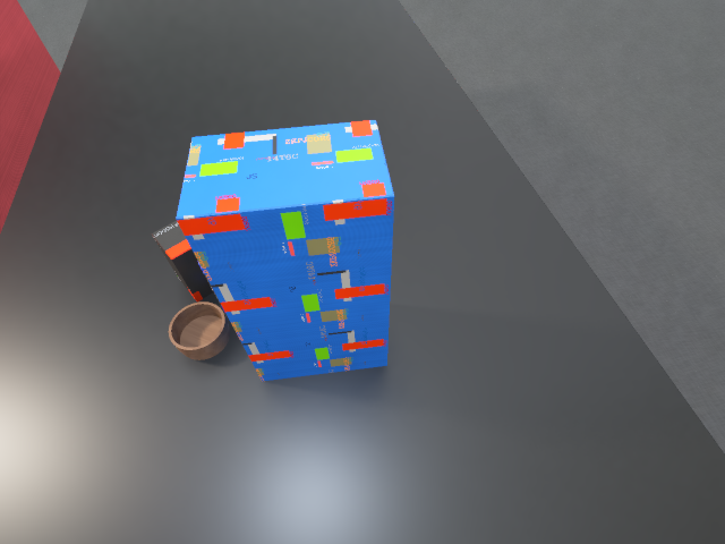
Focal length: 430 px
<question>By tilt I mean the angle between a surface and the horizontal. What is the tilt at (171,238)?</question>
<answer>0°</answer>
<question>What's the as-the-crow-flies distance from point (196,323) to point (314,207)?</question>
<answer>10 inches</answer>
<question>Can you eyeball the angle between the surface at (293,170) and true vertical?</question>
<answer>90°</answer>
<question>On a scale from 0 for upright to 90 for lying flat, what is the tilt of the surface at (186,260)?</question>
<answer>0°</answer>
